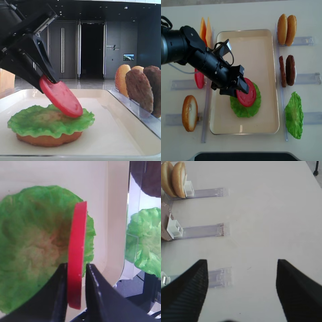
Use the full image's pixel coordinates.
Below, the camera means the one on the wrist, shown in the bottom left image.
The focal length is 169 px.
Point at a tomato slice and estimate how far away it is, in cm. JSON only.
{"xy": [77, 260], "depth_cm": 9.1}
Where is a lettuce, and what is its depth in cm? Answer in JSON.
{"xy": [25, 256], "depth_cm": 14.2}
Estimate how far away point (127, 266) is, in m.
0.308
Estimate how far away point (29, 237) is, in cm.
13.9
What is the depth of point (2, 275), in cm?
13.4
